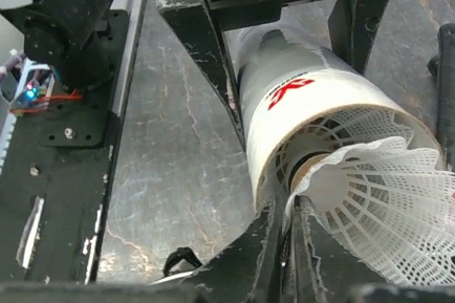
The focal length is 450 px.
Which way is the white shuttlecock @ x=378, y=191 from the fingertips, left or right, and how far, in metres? right by 0.035
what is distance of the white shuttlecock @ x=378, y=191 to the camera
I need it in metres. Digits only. 0.177
